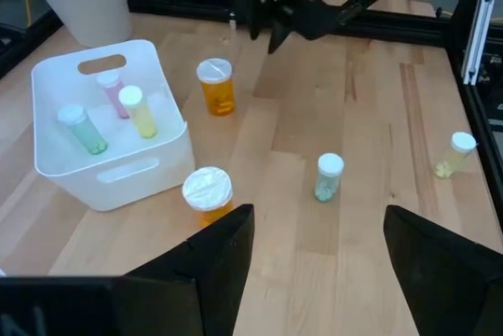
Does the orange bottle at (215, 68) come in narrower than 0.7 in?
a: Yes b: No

b

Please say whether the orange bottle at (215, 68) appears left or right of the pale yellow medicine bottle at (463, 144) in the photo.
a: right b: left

b

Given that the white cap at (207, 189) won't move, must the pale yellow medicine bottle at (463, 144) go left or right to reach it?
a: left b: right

a

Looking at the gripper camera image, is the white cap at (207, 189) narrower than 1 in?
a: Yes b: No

b

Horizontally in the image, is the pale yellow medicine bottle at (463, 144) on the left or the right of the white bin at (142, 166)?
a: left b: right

b

